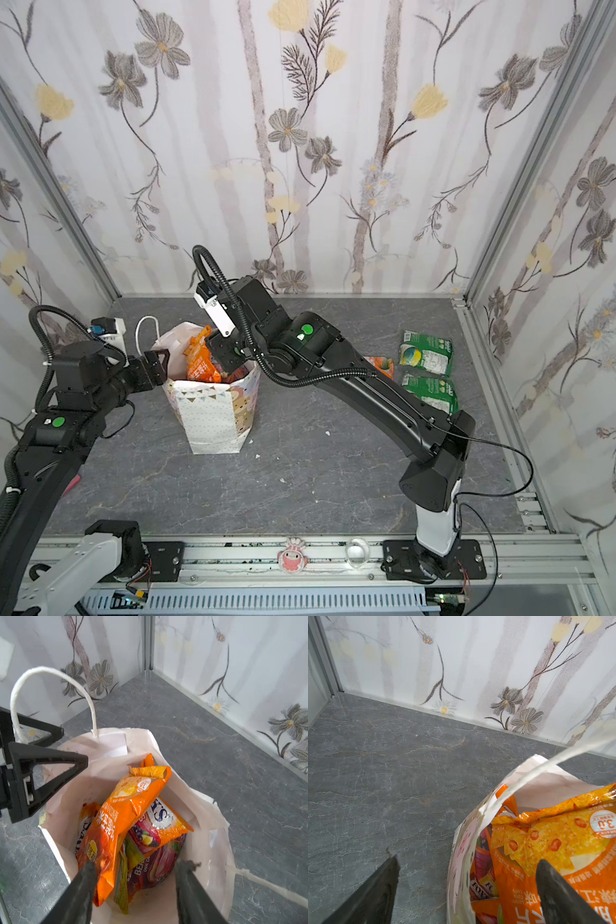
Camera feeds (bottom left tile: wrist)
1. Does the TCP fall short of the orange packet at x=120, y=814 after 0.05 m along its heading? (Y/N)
Y
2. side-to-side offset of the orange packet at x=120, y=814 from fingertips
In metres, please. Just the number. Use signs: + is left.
0.013
